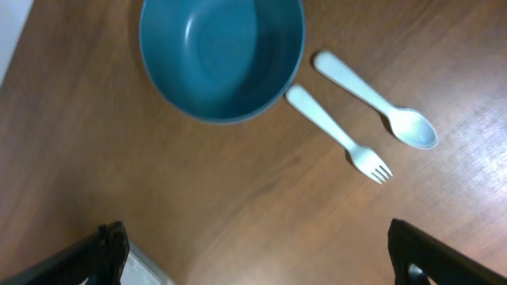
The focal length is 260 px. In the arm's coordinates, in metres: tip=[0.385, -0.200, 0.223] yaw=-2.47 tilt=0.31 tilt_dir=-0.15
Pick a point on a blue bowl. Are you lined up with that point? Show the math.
Blue bowl: pixel (223, 46)
Where the gripper would land: (292, 133)
Offset right in the image ≈ -0.087 m
Offset up in the image ≈ 0.104 m
Image right, in the arm's axes = (cos(yaw), sin(yaw)) = (cos(-2.47), sin(-2.47)) = (-0.783, -0.622)
Image up, in the arm's axes = (-sin(yaw), cos(yaw)) = (0.622, -0.783)
Move = offset right * image right + offset up * image up = -0.087 * (-0.783, -0.622) + 0.104 * (0.622, -0.783) = (0.133, -0.027) m
Target = tip + move = (0.385, -0.200) + (0.133, -0.027) = (0.518, -0.227) m
Length of the move = sqrt(0.133^2 + (-0.027)^2) = 0.136 m
Lined up (within 0.02 m)? 0.136 >= 0.02, so no
